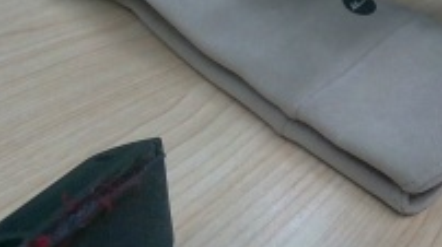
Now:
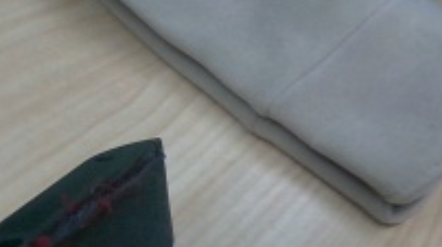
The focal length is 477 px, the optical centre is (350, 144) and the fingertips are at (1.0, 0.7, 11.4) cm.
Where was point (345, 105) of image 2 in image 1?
[366, 109]
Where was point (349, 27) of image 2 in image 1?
[369, 44]
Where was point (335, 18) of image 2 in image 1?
[357, 37]
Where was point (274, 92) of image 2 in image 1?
[302, 97]
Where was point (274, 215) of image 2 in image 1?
[300, 204]
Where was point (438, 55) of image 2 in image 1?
out of view
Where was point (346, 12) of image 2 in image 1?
[367, 32]
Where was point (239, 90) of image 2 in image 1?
[271, 96]
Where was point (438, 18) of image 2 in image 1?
out of view
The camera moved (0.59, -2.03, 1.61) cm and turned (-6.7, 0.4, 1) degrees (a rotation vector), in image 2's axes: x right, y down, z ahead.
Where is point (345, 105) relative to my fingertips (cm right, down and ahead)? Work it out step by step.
In image 1: (366, 109)
Lens distortion: small
Corrected for the turn = (366, 109) rotated by (6.7, -0.4, -1) degrees = (362, 52)
Parallax in y = 52 - 105 = -53 px
Pixels from centre = 52 - 144 = -92 px
Depth = (focal length · move down - pixels from centre · move ahead) / parallax = (477 · (-2.03) - (-92) · 1.61) / (-53) = (-968.31 - (-148.12)) / (-53) = -820.19 / (-53) = 15.5 cm
Right of the camera = (x - centre x) · depth / focal length = (345 - 350) · 15.5 / 477 = -0.2 cm
Down from the camera = (y - centre y) · depth / focal length = (105 - 144) · 15.5 / 477 = -1.3 cm
Offset = (right, down, depth) - fingertips = (-0.2, -1.3, 15.5) - (1.0, 0.7, 11.4) = (-1.2, -2.0, 4.1) cm
Would closing now pinch that exact spot? no
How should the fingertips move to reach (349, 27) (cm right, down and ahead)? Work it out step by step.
In image 1: (369, 44)
Lens distortion: small
Corrected for the turn = (369, 44) rotated by (6.7, -0.4, -1) degrees = (364, -16)
Parallax in y = -16 - 27 = -43 px
Pixels from centre = -16 - 144 = -160 px
Depth = (focal length · move down - pixels from centre · move ahead) / parallax = (477 · (-2.03) - (-160) · 1.61) / (-43) = (-968.31 - (-257.6)) / (-43) = -710.71 / (-43) = 16.5 cm
Right of the camera = (x - centre x) · depth / focal length = (349 - 350) · 16.5 / 477 = 0.0 cm
Down from the camera = (y - centre y) · depth / focal length = (27 - 144) · 16.5 / 477 = -4.0 cm
Offset = (right, down, depth) - fingertips = (0.0, -4.0, 16.5) - (1.0, 0.7, 11.4) = (-1.0, -4.7, 5.1) cm
Would closing now pinch that exact spot? no
